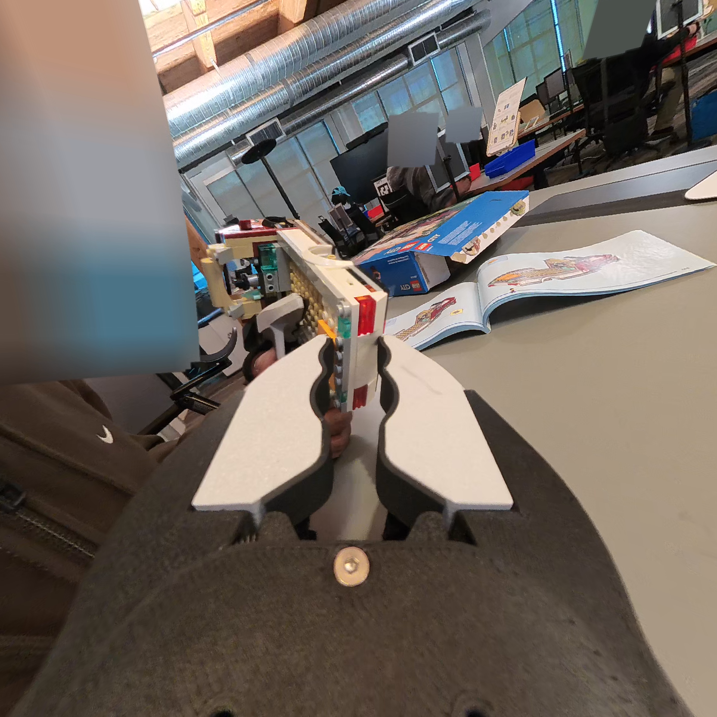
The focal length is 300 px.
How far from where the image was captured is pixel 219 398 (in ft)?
10.16

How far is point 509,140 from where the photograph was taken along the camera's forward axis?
242.0 cm

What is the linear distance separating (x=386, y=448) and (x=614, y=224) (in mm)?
480

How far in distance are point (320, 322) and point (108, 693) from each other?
138 mm

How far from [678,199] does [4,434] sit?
0.67 metres

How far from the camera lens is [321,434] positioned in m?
0.08

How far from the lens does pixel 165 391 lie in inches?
26.82

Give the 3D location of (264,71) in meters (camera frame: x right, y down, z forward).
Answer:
(-1.199, -3.645, 3.826)

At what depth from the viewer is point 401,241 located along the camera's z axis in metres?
0.55

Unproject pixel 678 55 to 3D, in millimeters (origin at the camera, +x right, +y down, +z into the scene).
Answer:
(2767, -2625, 2602)

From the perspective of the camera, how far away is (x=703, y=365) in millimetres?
182

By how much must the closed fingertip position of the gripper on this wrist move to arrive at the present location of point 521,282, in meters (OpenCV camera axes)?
(0.168, -0.069, 0.165)

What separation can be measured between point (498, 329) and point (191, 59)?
208.54 inches

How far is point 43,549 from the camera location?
7.06 inches

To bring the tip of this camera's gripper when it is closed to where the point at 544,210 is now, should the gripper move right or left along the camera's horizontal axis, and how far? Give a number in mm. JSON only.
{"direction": "right", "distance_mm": 342}

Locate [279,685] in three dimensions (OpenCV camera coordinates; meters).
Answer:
(-0.010, 0.042, 0.038)

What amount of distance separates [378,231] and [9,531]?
147.33 inches

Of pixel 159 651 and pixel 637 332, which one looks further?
pixel 637 332

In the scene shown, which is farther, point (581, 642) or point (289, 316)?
point (289, 316)

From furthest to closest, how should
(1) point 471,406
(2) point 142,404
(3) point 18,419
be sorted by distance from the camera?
(2) point 142,404
(3) point 18,419
(1) point 471,406

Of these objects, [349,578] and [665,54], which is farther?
[665,54]

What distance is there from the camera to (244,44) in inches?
149.82

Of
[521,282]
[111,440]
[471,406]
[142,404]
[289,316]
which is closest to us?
[471,406]

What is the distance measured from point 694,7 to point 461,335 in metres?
4.01

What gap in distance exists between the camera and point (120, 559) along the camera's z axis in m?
0.05

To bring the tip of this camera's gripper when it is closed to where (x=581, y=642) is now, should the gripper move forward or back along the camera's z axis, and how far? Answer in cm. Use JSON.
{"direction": "back", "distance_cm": 10.3}

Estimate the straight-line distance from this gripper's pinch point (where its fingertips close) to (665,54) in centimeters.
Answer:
427.2
